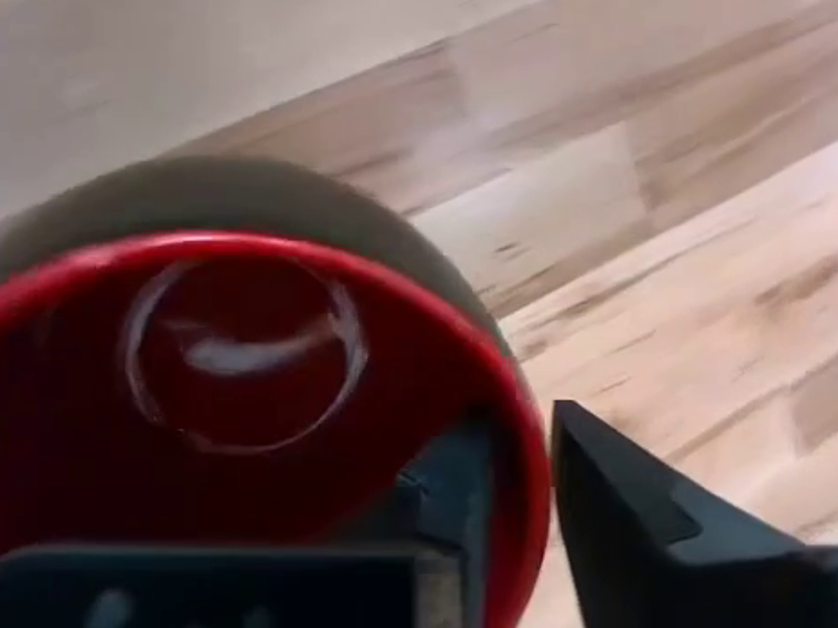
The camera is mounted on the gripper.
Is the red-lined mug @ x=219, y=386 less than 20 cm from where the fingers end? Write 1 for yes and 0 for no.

1

